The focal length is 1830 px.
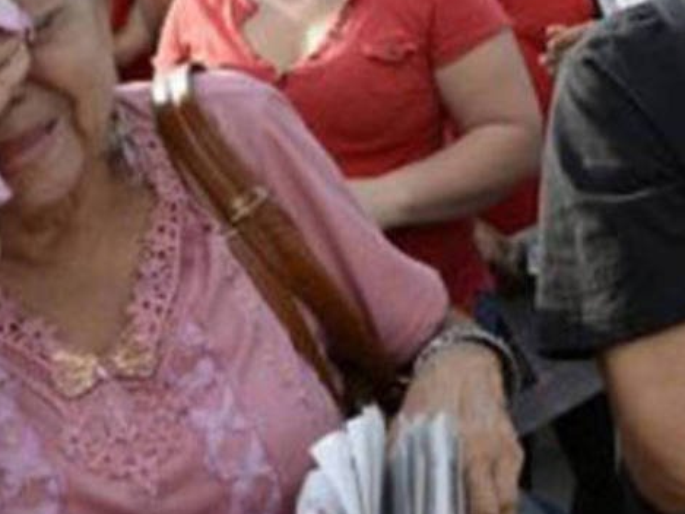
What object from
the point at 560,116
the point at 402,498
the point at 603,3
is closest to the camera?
the point at 402,498

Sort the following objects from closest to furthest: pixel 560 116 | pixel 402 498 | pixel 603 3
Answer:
pixel 402 498 → pixel 560 116 → pixel 603 3

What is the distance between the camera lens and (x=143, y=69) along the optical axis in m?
3.75

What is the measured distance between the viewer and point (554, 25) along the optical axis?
3.96 metres

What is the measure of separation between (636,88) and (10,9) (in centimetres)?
59

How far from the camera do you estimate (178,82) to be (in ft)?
5.81

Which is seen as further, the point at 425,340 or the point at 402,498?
the point at 425,340

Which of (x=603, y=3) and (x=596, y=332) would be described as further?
(x=603, y=3)

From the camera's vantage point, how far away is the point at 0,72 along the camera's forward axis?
1.46 meters

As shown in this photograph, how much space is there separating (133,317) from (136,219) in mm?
113

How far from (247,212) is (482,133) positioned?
4.89 ft

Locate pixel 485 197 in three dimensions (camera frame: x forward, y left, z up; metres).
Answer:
(3.16, -0.25, 0.10)

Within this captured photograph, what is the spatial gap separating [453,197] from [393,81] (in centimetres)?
23

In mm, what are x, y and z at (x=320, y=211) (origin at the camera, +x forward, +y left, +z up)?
(1765, 21, 44)

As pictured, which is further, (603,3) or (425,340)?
(603,3)

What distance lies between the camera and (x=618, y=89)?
5.68 ft

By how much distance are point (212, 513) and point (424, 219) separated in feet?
4.99

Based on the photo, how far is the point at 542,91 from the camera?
383cm

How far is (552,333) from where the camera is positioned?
69.3 inches

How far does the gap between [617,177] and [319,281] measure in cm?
30

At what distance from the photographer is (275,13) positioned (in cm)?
321

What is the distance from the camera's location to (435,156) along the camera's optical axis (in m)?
3.15

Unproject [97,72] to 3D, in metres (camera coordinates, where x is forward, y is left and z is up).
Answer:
(1.63, 0.22, 0.16)
